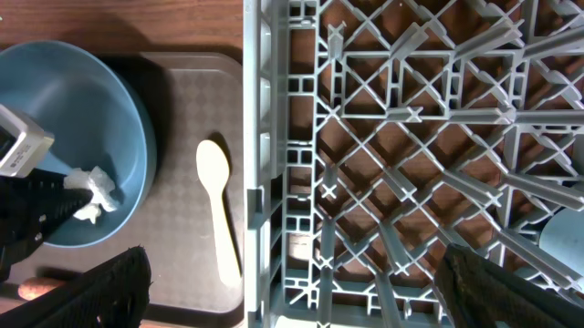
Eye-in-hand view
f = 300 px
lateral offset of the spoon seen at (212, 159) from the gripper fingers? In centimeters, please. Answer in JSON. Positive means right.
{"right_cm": -8.0}
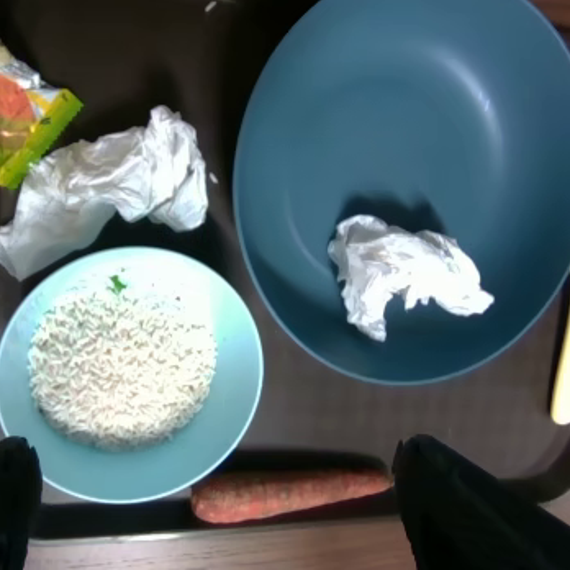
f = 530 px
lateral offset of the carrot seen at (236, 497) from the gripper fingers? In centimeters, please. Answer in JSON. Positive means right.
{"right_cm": 1.3}
